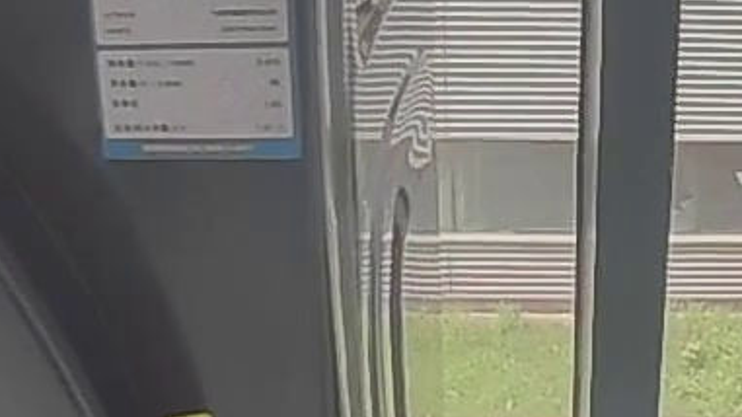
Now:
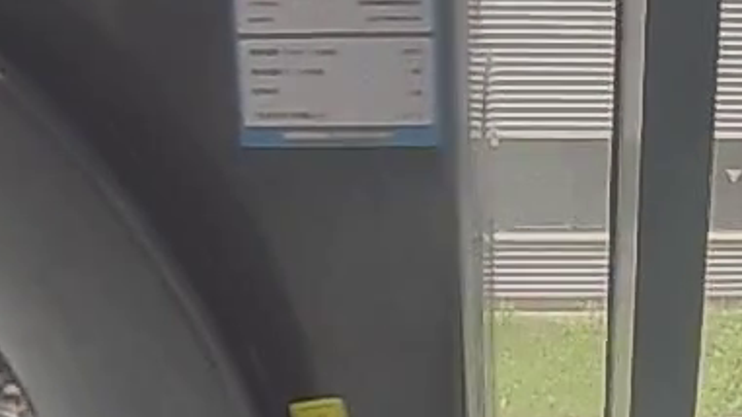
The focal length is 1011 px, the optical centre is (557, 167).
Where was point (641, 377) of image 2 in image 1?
[602, 384]
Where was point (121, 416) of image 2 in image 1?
out of view
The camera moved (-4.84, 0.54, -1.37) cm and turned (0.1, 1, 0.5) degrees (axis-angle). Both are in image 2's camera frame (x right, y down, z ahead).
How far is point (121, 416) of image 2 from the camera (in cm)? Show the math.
In image 1: out of view, so can't triangulate
Depth ≈ 31.7 cm
